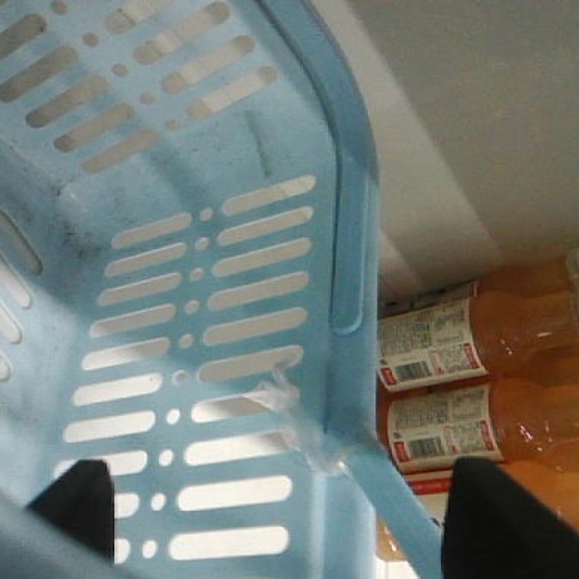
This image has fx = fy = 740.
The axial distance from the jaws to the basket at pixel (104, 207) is 262 mm.
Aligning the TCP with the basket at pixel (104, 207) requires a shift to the left.
